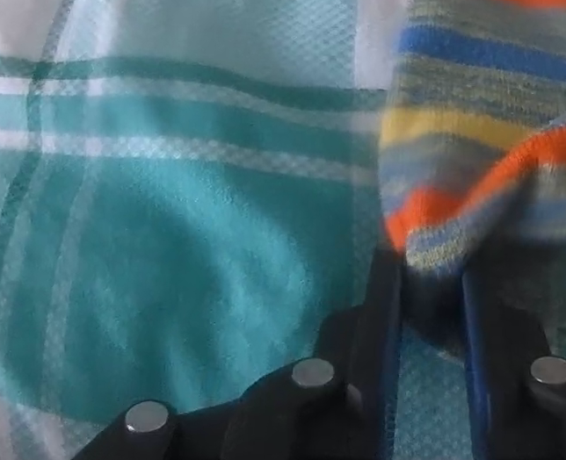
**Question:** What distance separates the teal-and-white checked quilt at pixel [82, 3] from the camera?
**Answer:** 159 mm.

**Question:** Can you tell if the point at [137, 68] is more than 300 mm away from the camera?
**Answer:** No.

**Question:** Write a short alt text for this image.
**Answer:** A black gripper holds a colourful striped knit item over a teal and white checked cloth.

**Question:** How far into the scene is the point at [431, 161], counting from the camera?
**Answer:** 124 mm.

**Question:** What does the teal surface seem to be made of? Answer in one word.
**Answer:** Fabric

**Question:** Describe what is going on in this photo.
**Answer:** A black gripper is pinching a piece of striped knit fabric in grey, orange, yellow and blue. Below it is a teal cloth with white and darker green bands crossing it. The view is close up and a little blurry.

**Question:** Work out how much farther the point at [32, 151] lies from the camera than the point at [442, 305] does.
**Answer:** 32 mm.

